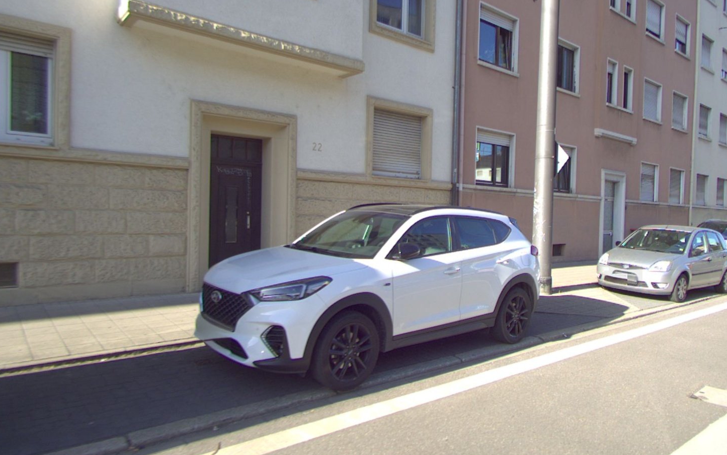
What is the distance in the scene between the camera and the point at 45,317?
627 cm

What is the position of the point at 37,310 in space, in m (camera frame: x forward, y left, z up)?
(6.64, 4.20, -1.02)

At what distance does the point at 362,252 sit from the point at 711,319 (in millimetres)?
6404

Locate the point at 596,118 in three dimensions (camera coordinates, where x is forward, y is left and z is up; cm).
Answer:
(1625, -776, 348)

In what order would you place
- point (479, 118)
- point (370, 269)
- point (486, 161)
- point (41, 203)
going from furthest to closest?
point (486, 161), point (479, 118), point (41, 203), point (370, 269)

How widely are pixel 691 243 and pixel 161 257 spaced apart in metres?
10.2

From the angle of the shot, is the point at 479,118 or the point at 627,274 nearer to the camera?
the point at 627,274

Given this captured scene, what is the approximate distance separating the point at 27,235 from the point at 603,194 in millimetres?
15973

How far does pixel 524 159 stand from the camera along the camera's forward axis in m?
13.9

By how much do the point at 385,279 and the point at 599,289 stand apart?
23.5 feet

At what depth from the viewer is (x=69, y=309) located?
6.77 m

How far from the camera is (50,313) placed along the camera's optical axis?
6467 millimetres

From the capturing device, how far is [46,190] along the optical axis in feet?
23.3

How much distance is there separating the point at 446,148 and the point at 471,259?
6.73m

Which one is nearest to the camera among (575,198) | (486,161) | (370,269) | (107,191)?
(370,269)

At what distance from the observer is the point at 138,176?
7774 millimetres

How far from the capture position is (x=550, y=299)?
8.89 meters

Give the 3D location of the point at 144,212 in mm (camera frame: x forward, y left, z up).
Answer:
(7887, 3385, 231)

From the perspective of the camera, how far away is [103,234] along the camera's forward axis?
7.56 meters

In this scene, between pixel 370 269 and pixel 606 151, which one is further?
pixel 606 151

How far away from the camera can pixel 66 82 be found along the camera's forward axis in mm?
7100

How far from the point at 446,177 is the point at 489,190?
172 centimetres

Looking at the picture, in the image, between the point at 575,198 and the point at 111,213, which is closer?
the point at 111,213
